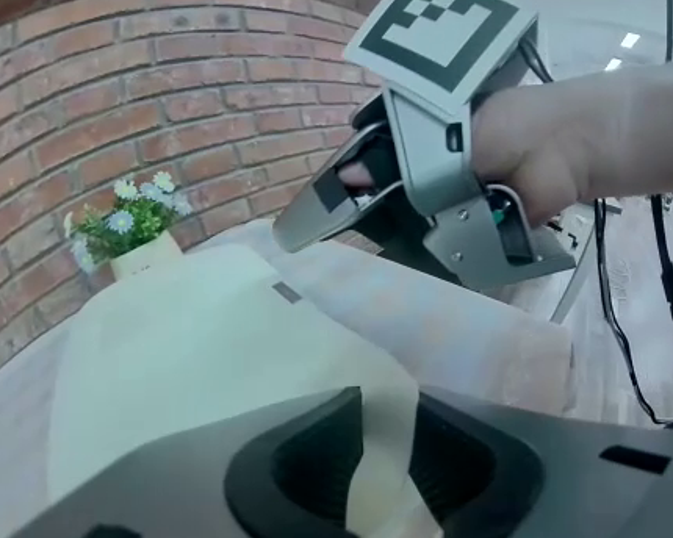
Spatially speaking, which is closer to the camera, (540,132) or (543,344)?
(540,132)

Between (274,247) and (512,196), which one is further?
(274,247)

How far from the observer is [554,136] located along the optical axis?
6.6 centimetres

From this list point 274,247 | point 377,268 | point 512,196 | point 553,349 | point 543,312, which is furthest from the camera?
point 543,312

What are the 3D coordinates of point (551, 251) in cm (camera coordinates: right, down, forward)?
(10.8, -1.0, 9.1)

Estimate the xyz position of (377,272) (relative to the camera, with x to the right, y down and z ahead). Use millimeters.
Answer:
(58, 5, 327)

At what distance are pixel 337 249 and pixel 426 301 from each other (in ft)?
0.589

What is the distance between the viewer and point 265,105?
18.47 inches

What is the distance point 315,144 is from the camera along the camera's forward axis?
593mm

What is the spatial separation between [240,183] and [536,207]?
0.539 metres

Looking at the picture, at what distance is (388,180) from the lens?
115mm

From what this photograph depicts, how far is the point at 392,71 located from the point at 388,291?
245 millimetres

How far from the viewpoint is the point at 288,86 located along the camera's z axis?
1.589 feet

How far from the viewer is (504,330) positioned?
8.35 inches

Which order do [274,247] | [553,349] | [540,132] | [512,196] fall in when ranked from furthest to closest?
[274,247] → [553,349] → [512,196] → [540,132]

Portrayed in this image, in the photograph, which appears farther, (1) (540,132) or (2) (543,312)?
(2) (543,312)

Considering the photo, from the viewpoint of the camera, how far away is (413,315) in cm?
25.3

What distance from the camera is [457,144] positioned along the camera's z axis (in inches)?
3.11

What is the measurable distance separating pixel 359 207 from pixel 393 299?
0.179 m

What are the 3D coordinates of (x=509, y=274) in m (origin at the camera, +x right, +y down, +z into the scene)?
(0.085, 0.002, 0.098)

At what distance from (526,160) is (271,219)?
0.525 metres

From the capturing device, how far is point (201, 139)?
0.413m

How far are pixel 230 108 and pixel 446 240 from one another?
0.525 m
